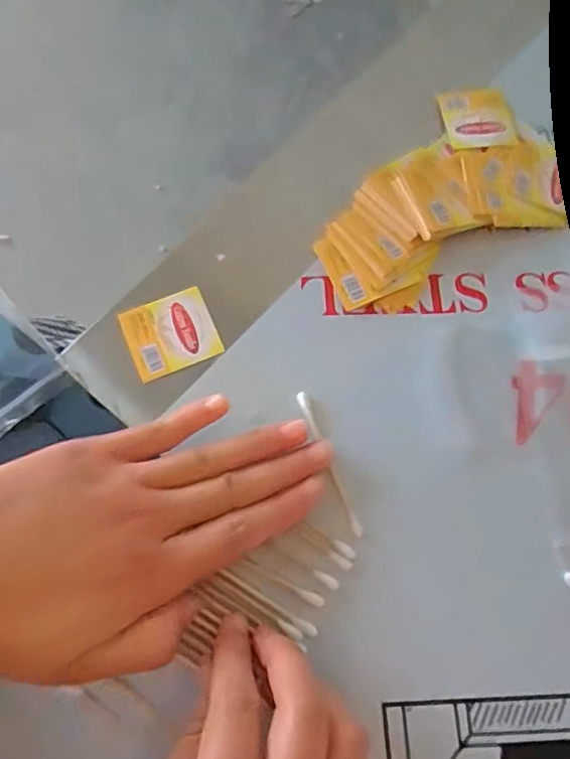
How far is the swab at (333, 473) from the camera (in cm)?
26.8
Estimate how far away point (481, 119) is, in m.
0.326
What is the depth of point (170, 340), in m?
0.290
